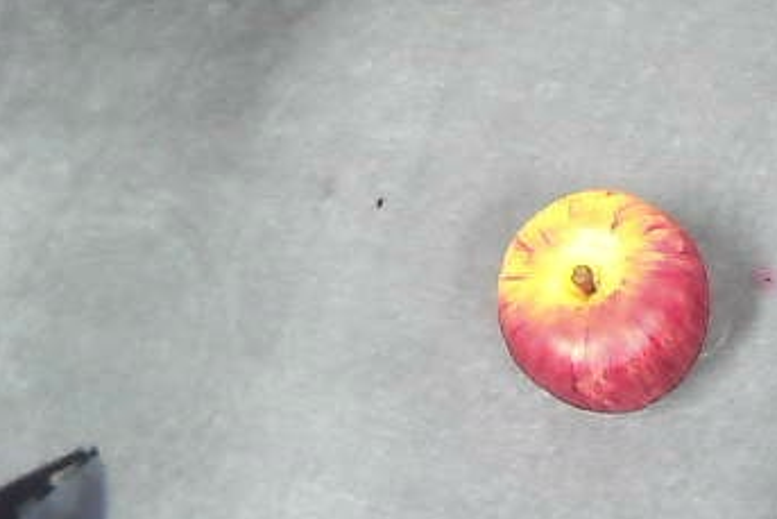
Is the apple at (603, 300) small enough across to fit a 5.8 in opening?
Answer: Yes
